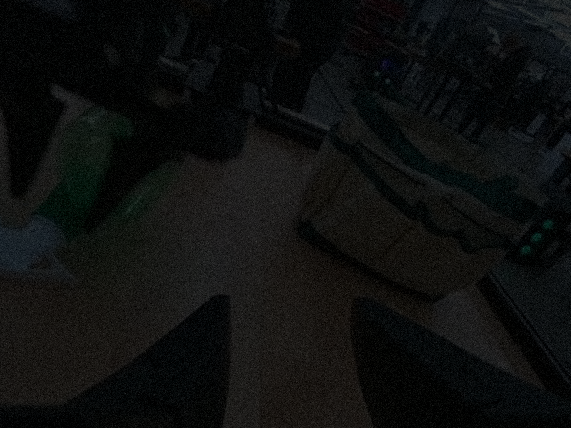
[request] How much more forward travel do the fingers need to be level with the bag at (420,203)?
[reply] 273mm
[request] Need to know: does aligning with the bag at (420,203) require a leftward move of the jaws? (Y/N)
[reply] N
